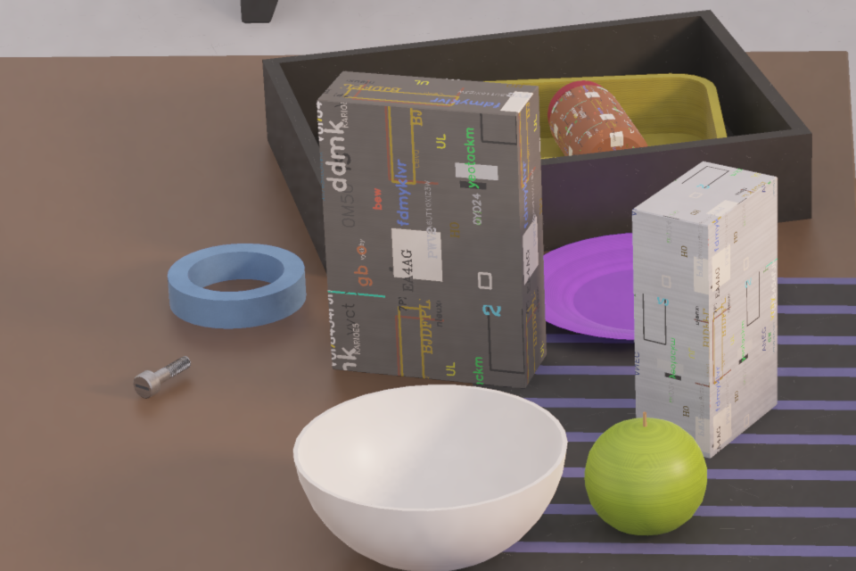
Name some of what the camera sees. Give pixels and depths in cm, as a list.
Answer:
- bowl [431, 470]: 247.2 cm

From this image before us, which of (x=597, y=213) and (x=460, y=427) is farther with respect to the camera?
(x=597, y=213)

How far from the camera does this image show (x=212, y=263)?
9.244ft

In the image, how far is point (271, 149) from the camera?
10.084 ft

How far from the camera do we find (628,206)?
2854 mm

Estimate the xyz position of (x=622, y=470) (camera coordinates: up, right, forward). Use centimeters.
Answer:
(-12.4, 13.0, 237.8)

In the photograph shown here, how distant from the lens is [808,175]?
9.434 ft

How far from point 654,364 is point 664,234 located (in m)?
0.103

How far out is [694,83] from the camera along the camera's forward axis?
9.930 feet

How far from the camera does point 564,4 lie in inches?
211.14

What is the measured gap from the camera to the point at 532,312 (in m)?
2.631

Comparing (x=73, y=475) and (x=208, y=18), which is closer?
(x=73, y=475)

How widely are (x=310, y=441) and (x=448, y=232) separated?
0.243 metres

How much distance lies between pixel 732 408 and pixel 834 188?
465 millimetres

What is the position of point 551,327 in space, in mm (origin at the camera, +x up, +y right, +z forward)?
(-32, 95, 2724)

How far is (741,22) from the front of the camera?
5.263m

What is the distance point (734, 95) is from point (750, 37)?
7.190 feet

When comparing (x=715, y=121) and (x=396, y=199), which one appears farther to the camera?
(x=715, y=121)
